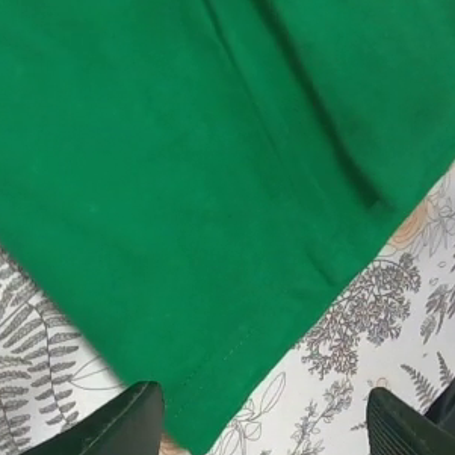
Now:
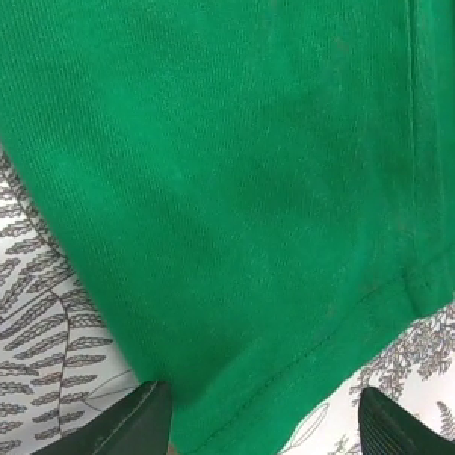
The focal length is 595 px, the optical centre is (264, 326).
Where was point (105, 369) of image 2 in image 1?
[80, 356]
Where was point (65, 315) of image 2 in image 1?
[41, 318]
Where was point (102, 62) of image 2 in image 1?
[23, 149]
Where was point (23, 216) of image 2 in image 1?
out of view
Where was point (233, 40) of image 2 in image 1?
[110, 116]
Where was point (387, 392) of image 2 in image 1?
[342, 359]
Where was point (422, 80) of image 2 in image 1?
[266, 109]
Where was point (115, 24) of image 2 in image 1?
[27, 125]
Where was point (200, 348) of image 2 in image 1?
[146, 330]
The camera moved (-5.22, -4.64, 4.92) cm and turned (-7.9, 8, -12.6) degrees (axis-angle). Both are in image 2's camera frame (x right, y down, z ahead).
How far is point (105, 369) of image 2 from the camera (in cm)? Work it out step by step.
In image 1: (80, 356)
Lens distortion: small
Corrected for the turn = (80, 356) rotated by (7.9, -8, 12.6) degrees = (-10, 221)
Shift in y = 221 - 369 = -148 px
Pixels from centre = 221 - 326 = -105 px
Depth = (focal length × move down - pixels from centre × move ahead) / shift = (595 × (-4.64) - (-105) × 4.92) / (-148) = (-2760.8 - (-516.6)) / (-148) = -2244.2 / (-148) = 15.2 cm
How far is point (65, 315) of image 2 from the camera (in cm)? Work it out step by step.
In image 1: (41, 318)
Lens distortion: small
Corrected for the turn = (41, 318) rotated by (7.9, -8, 12.6) degrees = (-47, 170)
Shift in y = 170 - 315 = -145 px
Pixels from centre = 170 - 326 = -156 px
Depth = (focal length × move down - pixels from centre × move ahead) / shift = (595 × (-4.64) - (-156) × 4.92) / (-145) = (-2760.8 - (-767.52)) / (-145) = -1993.28 / (-145) = 13.7 cm
